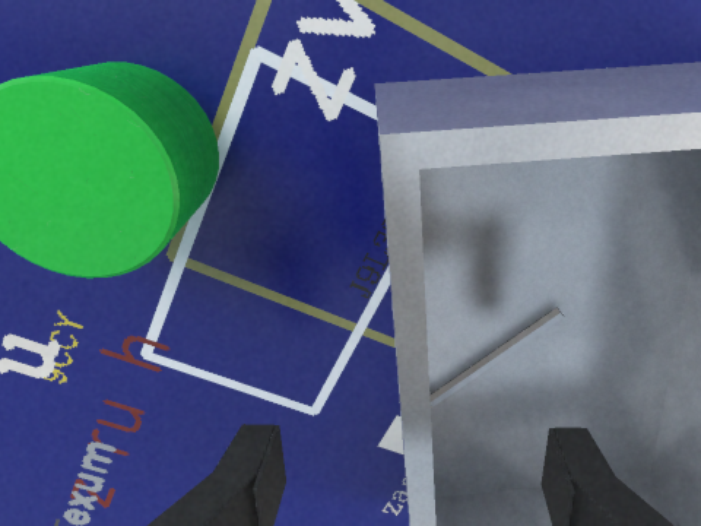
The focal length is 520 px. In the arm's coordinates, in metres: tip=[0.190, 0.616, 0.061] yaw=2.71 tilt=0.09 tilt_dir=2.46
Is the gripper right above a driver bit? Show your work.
Driver bit: pixel (497, 355)
Where the gripper would land: (403, 356)
Offset right in the image ≈ 0.031 m
Offset up in the image ≈ 0.003 m
Image right, in the arm's axes = (cos(yaw), sin(yaw)) = (cos(2.71), sin(2.71)) = (-0.908, 0.418)
Image up, in the arm's axes = (-sin(yaw), cos(yaw)) = (-0.418, -0.908)
Move = offset right × image right + offset up × image up = 0.031 × (-0.908, 0.418) + 0.003 × (-0.418, -0.908) = (-0.029, 0.010) m
New position = tip + move = (0.190, 0.616) + (-0.029, 0.010) = (0.161, 0.626) m
Distance to move = √((-0.029)² + 0.010²) = 0.031 m
Lined up (within 0.02 m)? 0.031 ≥ 0.02, so no
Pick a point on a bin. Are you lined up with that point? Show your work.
Bin: pixel (646, 284)
Where the gripper would land: (403, 356)
Offset right in the image ≈ 0.081 m
Offset up in the image ≈ 0.027 m
Image right, in the arm's axes = (cos(yaw), sin(yaw)) = (cos(2.71), sin(2.71)) = (-0.908, 0.418)
Image up, in the arm's axes = (-sin(yaw), cos(yaw)) = (-0.418, -0.908)
Move = offset right × image right + offset up × image up = 0.081 × (-0.908, 0.418) + 0.027 × (-0.418, -0.908) = (-0.085, 0.009) m
New position = tip + move = (0.190, 0.616) + (-0.085, 0.009) = (0.105, 0.625) m
Distance to move = √((-0.085)² + 0.009²) = 0.085 m
Lined up (within 0.02 m)? 0.085 ≥ 0.02, so no
